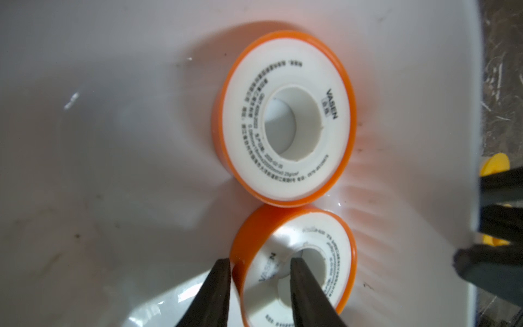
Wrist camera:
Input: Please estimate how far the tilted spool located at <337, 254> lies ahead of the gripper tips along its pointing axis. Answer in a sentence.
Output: Along where the gripper points, the separation between its tips and the tilted spool located at <337, 254> is 0.6 cm.
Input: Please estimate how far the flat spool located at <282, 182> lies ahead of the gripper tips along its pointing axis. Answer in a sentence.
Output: Along where the gripper points, the separation between its tips and the flat spool located at <282, 182> is 0.8 cm.
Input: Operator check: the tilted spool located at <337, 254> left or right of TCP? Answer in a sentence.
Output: In this image, the tilted spool located at <337, 254> sits on the gripper's right.
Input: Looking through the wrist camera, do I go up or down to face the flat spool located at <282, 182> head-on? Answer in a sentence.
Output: As shown by the wrist cam, the gripper reaches the flat spool located at <282, 182> in aim by moving up.
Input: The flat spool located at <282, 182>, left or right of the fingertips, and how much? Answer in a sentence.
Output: The lateral move that lines the hand up with the flat spool located at <282, 182> is 1.0 cm to the right.
